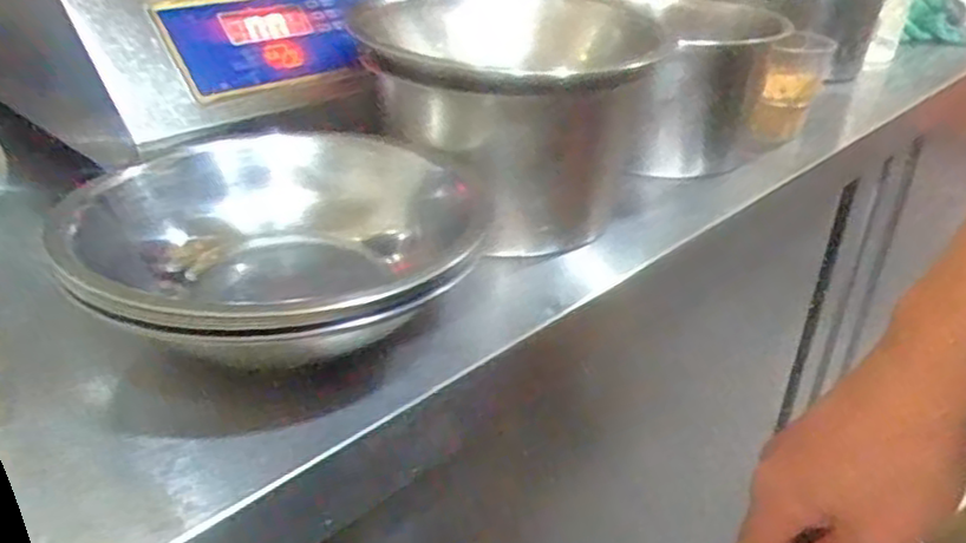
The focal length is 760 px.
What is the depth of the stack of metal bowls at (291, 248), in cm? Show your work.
Endpoints: (44, 246), (484, 223)
Physical size ~ 18.6 cm
Size in the image = sqrt((484 - 44)**2 + (246 - 223)**2) = 441 px
Depth = focal length * physical size / size in the image = 760 * 18.6 / 441 = 32.1 cm
